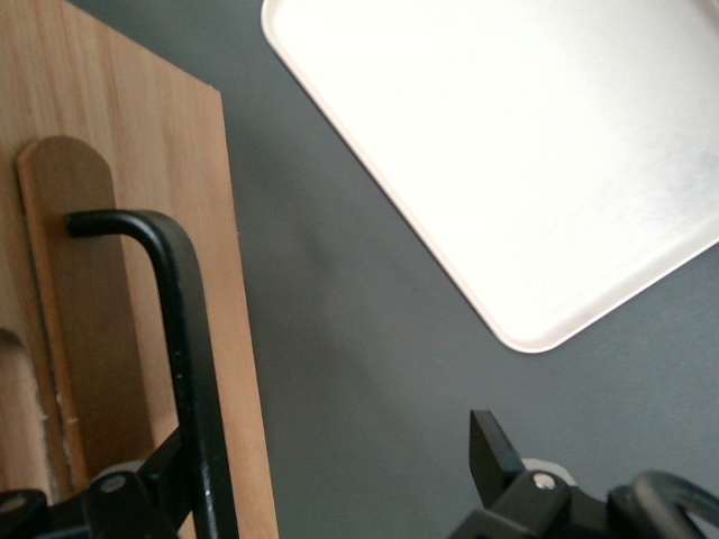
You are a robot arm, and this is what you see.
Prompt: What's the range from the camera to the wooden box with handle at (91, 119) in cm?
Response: 15.4 centimetres

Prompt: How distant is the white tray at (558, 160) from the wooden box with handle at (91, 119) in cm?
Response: 32.1 centimetres

